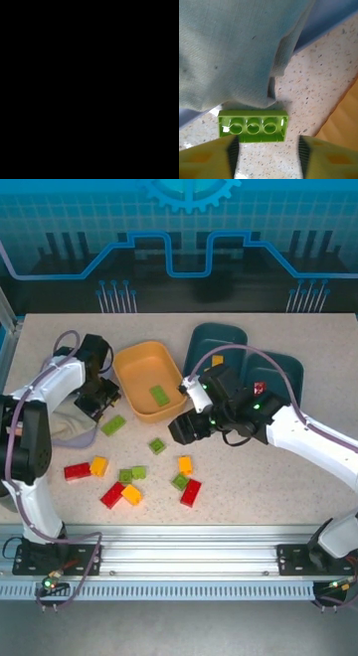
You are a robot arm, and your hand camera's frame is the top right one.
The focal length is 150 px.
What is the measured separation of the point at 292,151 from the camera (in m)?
0.174

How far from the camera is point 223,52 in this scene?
92mm

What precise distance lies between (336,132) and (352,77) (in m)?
0.055

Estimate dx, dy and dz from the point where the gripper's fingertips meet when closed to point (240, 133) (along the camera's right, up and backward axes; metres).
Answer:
(-0.027, -0.008, -0.045)

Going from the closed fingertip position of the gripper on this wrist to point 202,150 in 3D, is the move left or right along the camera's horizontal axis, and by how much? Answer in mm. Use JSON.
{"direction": "left", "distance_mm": 31}

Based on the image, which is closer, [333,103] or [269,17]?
[269,17]

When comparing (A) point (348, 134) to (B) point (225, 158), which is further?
(A) point (348, 134)

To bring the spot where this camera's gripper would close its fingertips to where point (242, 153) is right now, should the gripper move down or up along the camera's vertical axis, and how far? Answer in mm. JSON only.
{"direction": "down", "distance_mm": 39}

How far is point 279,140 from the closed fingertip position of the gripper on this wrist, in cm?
5.5

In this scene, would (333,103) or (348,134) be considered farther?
(333,103)

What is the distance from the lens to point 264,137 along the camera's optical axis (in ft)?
0.467

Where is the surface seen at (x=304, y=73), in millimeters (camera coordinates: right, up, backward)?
(33, 15, -132)

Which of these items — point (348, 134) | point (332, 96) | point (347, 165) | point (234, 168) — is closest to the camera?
point (347, 165)

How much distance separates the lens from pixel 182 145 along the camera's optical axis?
5.82 inches

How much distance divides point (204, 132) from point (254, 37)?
111 mm

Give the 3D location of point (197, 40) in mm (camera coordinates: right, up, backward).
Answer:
(-45, 31, -90)

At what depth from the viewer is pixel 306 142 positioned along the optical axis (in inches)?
3.03

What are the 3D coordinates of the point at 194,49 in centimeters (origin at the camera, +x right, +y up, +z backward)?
(-4.8, 2.6, -9.3)

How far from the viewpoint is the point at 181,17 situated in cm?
8.5

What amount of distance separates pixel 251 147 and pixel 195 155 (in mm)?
103

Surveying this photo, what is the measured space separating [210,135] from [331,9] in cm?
15.5

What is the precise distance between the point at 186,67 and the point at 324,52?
0.109 metres

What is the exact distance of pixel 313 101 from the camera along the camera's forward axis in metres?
0.146

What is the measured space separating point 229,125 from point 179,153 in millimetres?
68

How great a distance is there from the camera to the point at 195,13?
85 mm

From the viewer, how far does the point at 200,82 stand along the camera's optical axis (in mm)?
101

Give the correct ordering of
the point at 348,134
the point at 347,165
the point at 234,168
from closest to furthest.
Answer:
the point at 347,165
the point at 234,168
the point at 348,134
